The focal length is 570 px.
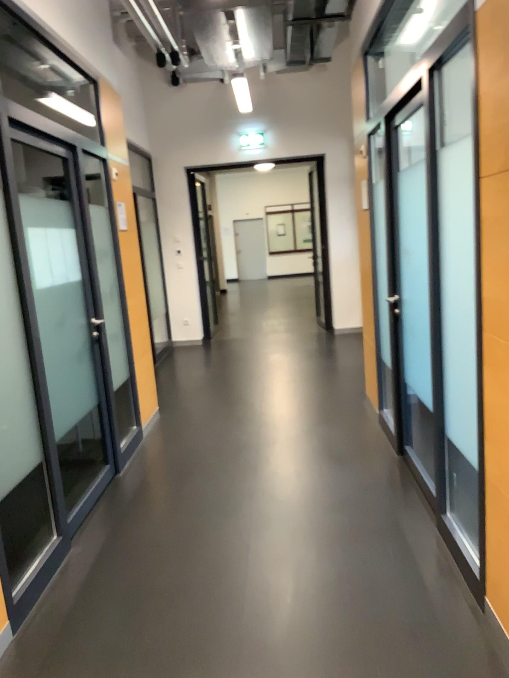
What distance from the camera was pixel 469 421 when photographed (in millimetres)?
2084

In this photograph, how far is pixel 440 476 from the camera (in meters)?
2.77

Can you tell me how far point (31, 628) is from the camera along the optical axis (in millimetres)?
2232

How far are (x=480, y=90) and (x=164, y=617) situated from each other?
85.6 inches

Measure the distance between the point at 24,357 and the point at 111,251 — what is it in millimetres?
1692

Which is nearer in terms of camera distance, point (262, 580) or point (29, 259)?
point (262, 580)

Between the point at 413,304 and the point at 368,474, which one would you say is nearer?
the point at 413,304

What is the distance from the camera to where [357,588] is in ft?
7.66

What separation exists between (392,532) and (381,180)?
78.0 inches

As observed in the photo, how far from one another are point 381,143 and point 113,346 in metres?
2.22

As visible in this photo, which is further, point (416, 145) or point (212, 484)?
point (212, 484)

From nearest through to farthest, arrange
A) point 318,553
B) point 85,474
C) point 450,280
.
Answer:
point 450,280 → point 318,553 → point 85,474

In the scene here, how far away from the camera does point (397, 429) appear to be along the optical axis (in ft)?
12.4

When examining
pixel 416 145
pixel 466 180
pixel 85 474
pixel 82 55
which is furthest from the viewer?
pixel 82 55

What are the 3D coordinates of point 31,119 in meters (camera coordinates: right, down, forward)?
(-1.07, -1.04, 2.72)

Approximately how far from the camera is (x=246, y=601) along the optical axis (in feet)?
7.58

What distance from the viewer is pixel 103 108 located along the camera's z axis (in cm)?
394

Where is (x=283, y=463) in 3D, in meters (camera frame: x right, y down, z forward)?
(0.18, 0.81, 3.64)

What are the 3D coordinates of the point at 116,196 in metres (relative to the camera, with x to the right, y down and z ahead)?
(-1.00, -1.02, 4.11)

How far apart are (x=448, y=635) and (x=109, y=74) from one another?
13.5ft

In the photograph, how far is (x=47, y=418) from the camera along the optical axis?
8.58 ft

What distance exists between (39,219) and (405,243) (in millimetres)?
2053

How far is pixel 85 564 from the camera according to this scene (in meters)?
2.66
